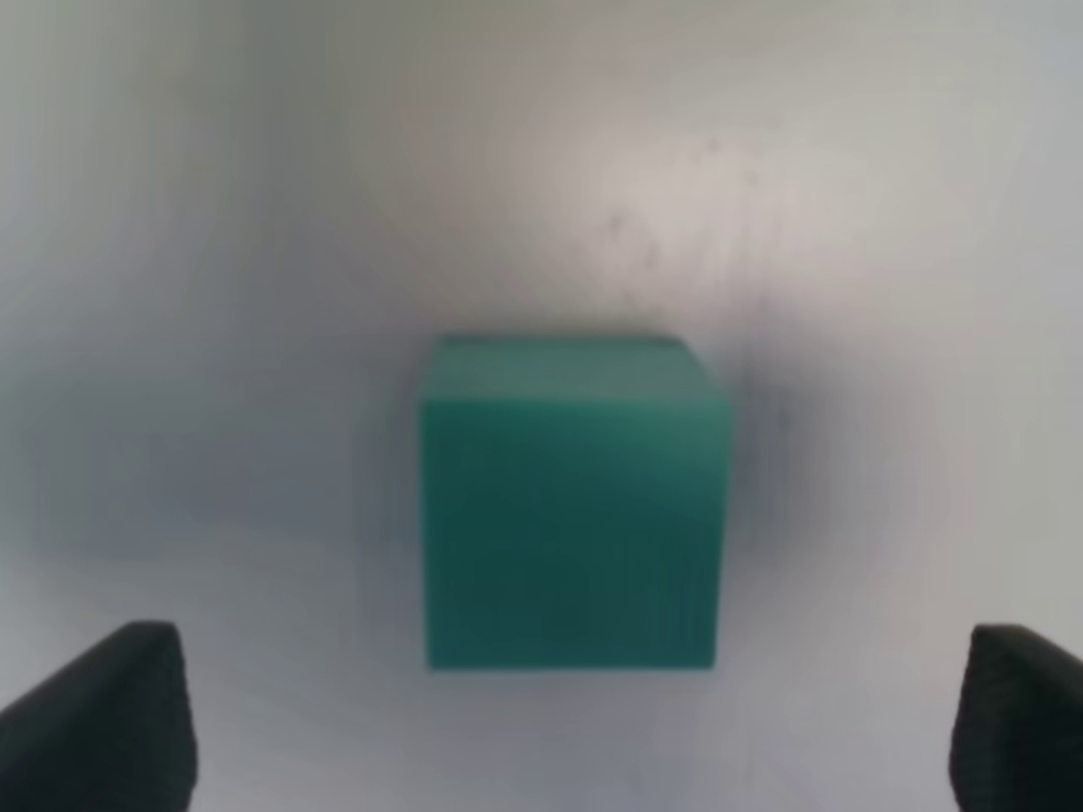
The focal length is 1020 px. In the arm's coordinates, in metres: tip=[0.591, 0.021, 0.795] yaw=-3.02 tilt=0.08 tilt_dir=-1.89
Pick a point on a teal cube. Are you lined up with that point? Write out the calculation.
Teal cube: pixel (577, 452)
Where the gripper would land: (572, 604)
Gap right in the image ≈ 0.001 m
Gap up in the image ≈ 0.021 m
Image right, in the arm's axes = (cos(yaw), sin(yaw)) = (cos(-3.02), sin(-3.02)) = (-0.993, -0.121)
Image up, in the arm's axes = (-sin(yaw), cos(yaw)) = (0.121, -0.993)
Move = gap right × image right + gap up × image up = 0.001 × (-0.993, -0.121) + 0.021 × (0.121, -0.993) = (0.002, -0.021) m
Goal = tip + move = (0.591, 0.021) + (0.002, -0.021) = (0.593, 0.000) m
Length of the move = √(0.002² + (-0.021)²) = 0.021 m
Lined up (within 0.02 m)? 0.021 ≥ 0.02, so no
